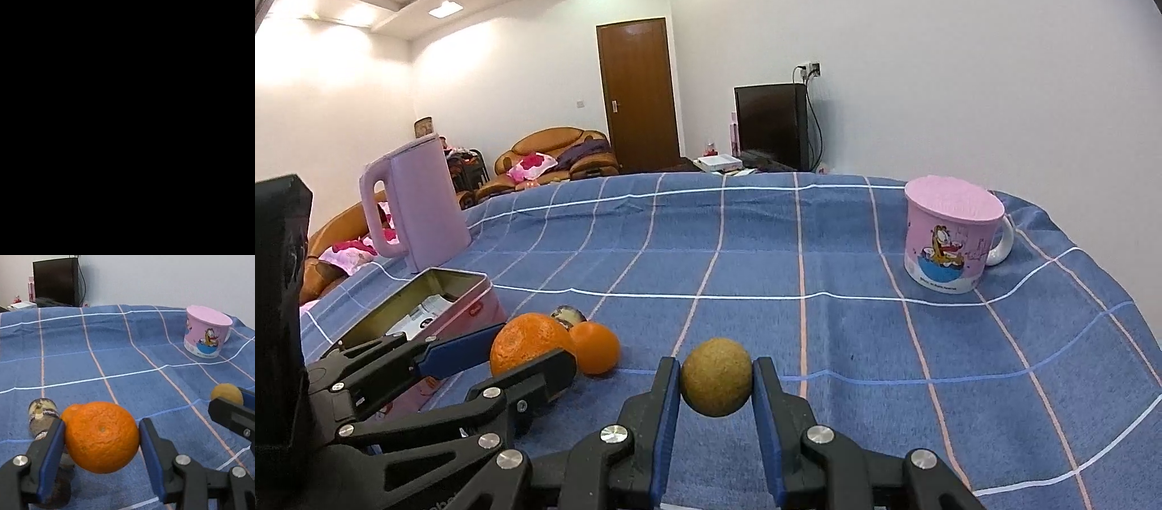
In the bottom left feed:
**Question:** Does the large orange seen at [102, 438] stretch wider than 90 millimetres? True or false?
**Answer:** false

**Question:** which of the table seen at [107, 353] and the large orange seen at [102, 438] does the camera see from farther away
**Answer:** the table

**Question:** Not the pixel distance, the real one: how far is the large orange seen at [102, 438] from the table seen at [107, 353]?
**Answer:** around 259 millimetres

